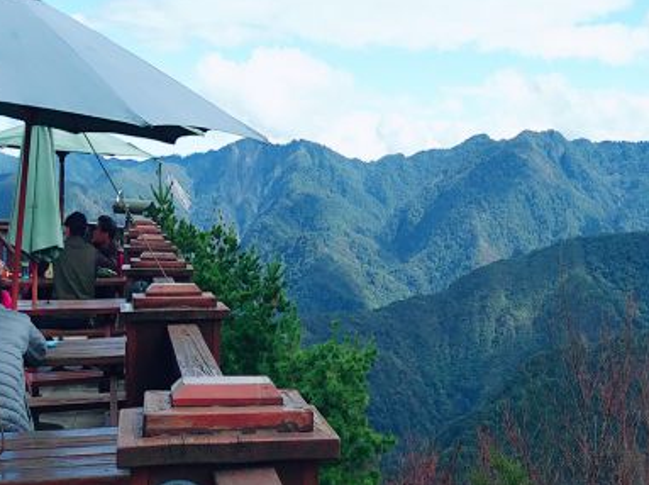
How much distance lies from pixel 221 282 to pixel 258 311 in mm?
450

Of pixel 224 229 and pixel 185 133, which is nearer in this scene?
pixel 185 133

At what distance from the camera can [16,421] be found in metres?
3.60

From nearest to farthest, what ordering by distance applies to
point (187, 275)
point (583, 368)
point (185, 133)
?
point (185, 133)
point (187, 275)
point (583, 368)

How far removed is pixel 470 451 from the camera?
40831 millimetres

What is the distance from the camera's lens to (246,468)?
6.27 feet

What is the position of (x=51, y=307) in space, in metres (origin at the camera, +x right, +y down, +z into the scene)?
(-1.66, 0.40, 6.06)

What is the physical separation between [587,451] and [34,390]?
1154cm

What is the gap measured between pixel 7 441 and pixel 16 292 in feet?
7.51

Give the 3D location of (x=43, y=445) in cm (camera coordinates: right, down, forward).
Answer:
(-85, 61, 299)

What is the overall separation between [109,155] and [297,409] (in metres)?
8.03

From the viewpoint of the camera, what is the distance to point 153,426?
6.33 feet

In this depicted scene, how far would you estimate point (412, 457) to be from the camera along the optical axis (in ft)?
92.7

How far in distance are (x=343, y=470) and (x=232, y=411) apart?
13.6 ft

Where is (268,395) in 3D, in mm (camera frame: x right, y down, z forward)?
(-113, 314, 1974)

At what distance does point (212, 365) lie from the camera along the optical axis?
9.56ft

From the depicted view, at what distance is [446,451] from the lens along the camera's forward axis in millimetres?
44114

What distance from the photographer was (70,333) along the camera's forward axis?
23.4ft

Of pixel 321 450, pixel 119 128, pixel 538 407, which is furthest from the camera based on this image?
pixel 538 407

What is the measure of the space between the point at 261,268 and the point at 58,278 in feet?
5.61

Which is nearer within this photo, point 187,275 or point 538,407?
point 187,275

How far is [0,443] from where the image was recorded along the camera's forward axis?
9.68 ft

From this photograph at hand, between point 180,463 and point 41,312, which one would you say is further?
point 41,312
